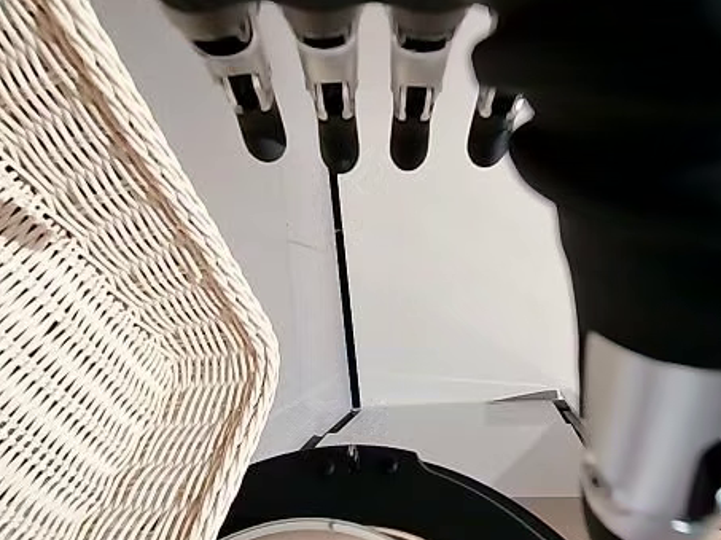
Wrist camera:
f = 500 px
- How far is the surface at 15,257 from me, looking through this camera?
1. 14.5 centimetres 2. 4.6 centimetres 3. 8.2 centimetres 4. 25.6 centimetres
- 4
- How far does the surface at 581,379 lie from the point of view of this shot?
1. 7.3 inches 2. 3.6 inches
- 2
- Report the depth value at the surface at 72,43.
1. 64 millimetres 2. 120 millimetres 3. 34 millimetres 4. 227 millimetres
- 4
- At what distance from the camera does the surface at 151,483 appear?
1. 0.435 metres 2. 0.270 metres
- 2
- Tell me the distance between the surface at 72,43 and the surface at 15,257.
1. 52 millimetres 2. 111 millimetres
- 2
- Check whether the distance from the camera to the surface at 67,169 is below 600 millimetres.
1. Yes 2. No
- 1
